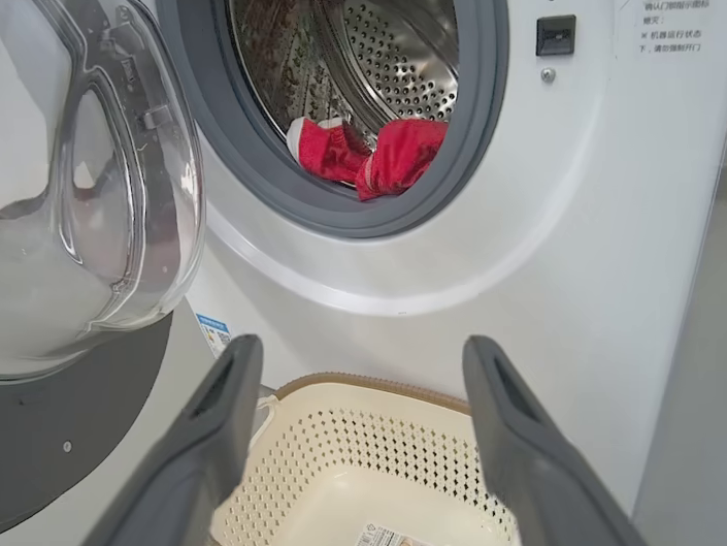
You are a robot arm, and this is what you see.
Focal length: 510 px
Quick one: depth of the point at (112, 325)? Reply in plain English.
I'd estimate 32.3 cm.
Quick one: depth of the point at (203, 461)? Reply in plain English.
I'd estimate 7.4 cm.
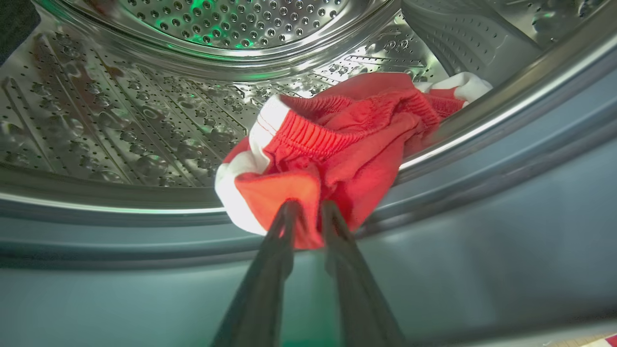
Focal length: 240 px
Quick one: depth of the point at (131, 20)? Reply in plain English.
I'd estimate 27.8 cm.
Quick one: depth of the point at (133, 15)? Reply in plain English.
I'd estimate 27.5 cm.
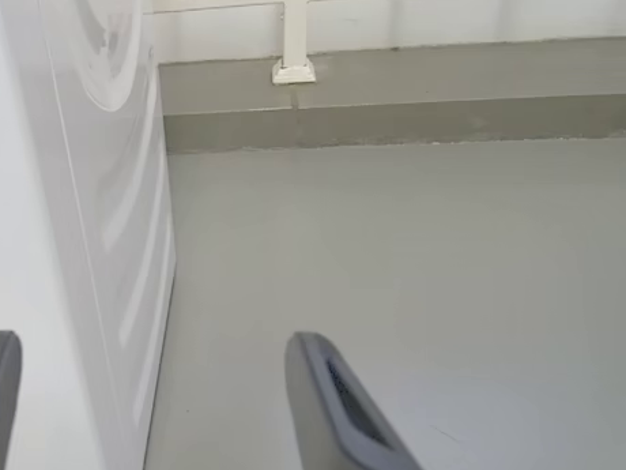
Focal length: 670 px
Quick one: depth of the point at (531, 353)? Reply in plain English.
I'd estimate 78.3 cm.
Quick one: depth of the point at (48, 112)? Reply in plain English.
I'd estimate 33.5 cm.
